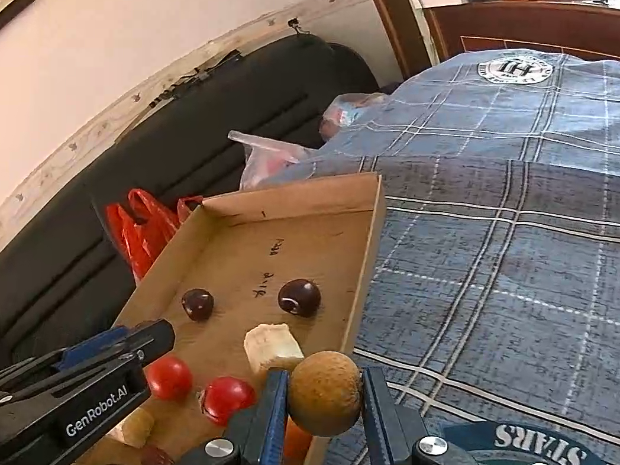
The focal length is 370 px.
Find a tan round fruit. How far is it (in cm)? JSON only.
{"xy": [327, 380], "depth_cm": 10.9}
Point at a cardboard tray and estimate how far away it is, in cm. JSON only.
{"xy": [251, 242], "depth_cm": 34.9}
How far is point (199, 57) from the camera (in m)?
1.100
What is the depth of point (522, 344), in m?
0.183
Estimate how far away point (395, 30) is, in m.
1.127
